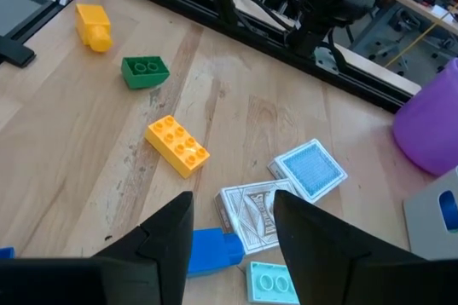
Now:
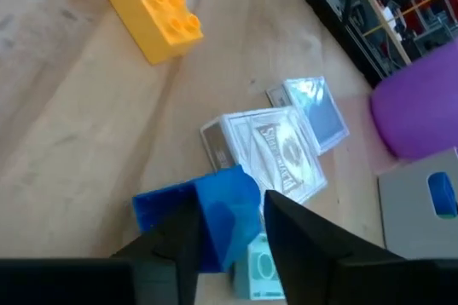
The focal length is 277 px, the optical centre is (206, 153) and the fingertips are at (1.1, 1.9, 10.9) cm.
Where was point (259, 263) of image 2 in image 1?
[261, 280]
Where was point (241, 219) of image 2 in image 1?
[217, 260]
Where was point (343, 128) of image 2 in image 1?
[340, 174]
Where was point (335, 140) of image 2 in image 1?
[330, 187]
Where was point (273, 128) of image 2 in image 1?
[262, 194]
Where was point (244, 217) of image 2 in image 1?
[219, 258]
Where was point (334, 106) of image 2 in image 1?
[330, 159]
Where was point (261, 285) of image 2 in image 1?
[262, 293]
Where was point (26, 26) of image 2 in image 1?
[126, 183]
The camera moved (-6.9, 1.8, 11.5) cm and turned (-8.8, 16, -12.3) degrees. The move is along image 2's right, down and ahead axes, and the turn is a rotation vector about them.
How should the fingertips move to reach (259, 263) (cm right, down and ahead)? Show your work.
Same point in image 1: (261, 280)
Lens distortion: small
Corrected for the turn = (261, 280) rotated by (8.8, -16, 12.3) degrees = (160, 231)
Shift in x = 160 - 259 = -99 px
Pixels from centre = 160 - 206 = -46 px
Depth = (focal length * move right - pixels from centre * move ahead) / shift = (277 * (-6.9) - (-46) * 11.5) / (-99) = (-1911.3 - (-529)) / (-99) = -1382.3 / (-99) = 14.0 cm
Right of the camera = (x - centre x) * depth / focal length = (259 - 206) * 14.0 / 277 = 2.7 cm
Down from the camera = (y - centre y) * depth / focal length = (263 - 153) * 14.0 / 277 = 5.6 cm
Offset = (right, down, depth) - fingertips = (2.7, 5.6, 14.0) - (1.1, 1.9, 10.9) = (1.6, 3.7, 3.1) cm
Between the fingers? no
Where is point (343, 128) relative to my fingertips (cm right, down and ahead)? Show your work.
Same point in image 1: (340, 174)
Lens distortion: small
Corrected for the turn = (340, 174) rotated by (8.8, -16, 12.3) degrees = (252, 149)
Shift in x = 252 - 343 = -91 px
Pixels from centre = 252 - 206 = 46 px
Depth = (focal length * move right - pixels from centre * move ahead) / shift = (277 * (-6.9) - 46 * 11.5) / (-91) = (-1911.3 - 529) / (-91) = -2440.3 / (-91) = 26.8 cm
Right of the camera = (x - centre x) * depth / focal length = (343 - 206) * 26.8 / 277 = 13.3 cm
Down from the camera = (y - centre y) * depth / focal length = (128 - 153) * 26.8 / 277 = -2.4 cm
Offset = (right, down, depth) - fingertips = (13.3, -2.4, 26.8) - (1.1, 1.9, 10.9) = (12.2, -4.3, 15.9) cm
Between the fingers? no
